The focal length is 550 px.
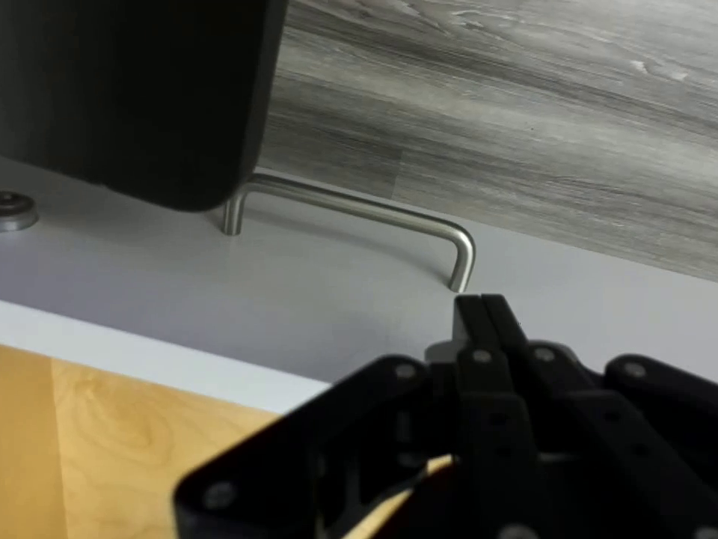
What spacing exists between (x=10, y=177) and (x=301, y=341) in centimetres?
16.1

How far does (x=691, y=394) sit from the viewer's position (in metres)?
0.108

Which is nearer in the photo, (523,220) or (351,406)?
(351,406)

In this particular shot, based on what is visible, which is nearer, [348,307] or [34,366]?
[348,307]

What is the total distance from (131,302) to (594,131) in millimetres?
916

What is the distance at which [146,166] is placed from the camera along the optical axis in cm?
18.0

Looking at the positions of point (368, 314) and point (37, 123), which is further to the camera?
point (368, 314)

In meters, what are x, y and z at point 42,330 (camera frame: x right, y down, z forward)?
(-0.105, 0.020, 0.187)

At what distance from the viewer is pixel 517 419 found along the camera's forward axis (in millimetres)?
96

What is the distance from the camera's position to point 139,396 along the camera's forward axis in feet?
1.112

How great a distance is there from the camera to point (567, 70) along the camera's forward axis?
0.903m

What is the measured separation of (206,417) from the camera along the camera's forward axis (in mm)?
338

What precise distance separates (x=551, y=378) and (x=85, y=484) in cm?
37.4

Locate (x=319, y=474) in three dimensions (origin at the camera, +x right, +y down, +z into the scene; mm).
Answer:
(-7, 36, 96)

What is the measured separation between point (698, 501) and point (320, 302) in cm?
15.9

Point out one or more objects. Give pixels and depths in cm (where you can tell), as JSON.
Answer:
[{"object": "bar handle", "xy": [366, 212]}, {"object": "dark panel", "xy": [119, 90], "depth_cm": 17.1}]

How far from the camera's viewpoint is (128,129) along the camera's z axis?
176 millimetres

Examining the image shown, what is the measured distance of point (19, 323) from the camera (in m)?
0.186
